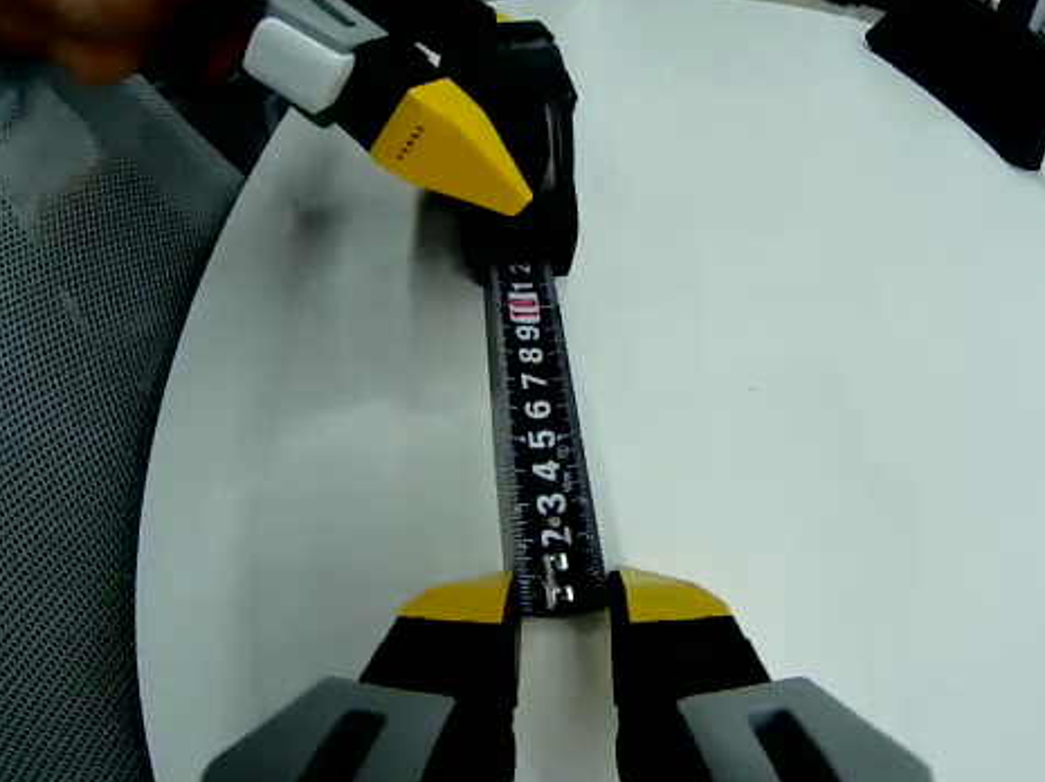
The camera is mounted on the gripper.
(1) Tell me the width of the tape measure in the real world.
Solution: 2.4 centimetres
(2) Camera-to-tape measure range?
A) 22.3 centimetres
B) 6.5 centimetres
C) 12.0 centimetres
D) 3.5 centimetres
Solution: C)
